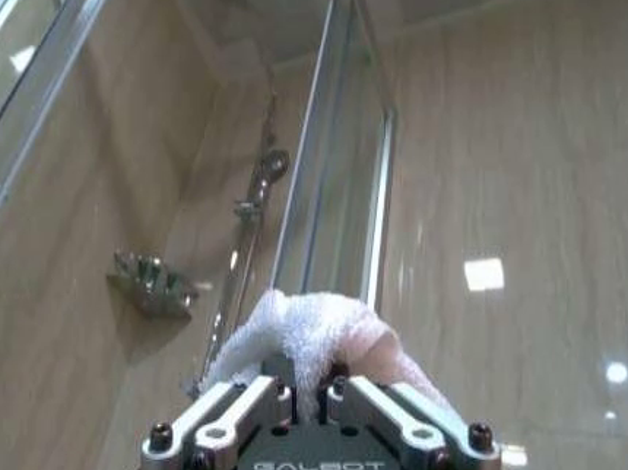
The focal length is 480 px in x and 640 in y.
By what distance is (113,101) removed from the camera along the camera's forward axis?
1.638 m

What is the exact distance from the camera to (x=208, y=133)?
2.111 meters

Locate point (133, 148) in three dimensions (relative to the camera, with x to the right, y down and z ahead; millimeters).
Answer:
(-674, -245, 1720)

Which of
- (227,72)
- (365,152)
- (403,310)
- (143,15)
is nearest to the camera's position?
(403,310)

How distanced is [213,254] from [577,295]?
45.78 inches

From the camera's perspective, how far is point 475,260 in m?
1.382

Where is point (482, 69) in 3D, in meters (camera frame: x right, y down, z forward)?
(0.583, -0.435, 1.683)

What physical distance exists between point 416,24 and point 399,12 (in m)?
0.078

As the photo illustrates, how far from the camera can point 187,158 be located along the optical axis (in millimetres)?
2007

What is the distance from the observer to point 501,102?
5.233 feet

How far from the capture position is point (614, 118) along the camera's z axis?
56.05 inches

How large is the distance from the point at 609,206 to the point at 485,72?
54.8 centimetres

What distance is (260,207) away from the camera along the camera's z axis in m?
1.758

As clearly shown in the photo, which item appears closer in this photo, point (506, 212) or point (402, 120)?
point (506, 212)

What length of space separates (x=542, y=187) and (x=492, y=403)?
0.512 m

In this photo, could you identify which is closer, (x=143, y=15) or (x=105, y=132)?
(x=105, y=132)

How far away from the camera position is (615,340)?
1161 millimetres

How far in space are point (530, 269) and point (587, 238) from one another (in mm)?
152

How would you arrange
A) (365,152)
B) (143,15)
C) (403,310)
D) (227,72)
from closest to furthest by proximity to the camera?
1. (403,310)
2. (365,152)
3. (143,15)
4. (227,72)

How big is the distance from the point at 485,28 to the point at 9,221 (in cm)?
163.8

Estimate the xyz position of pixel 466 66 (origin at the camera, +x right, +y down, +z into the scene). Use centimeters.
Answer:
(53.9, -45.2, 171.6)

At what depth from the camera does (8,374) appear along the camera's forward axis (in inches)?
49.33

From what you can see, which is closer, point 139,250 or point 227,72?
point 139,250
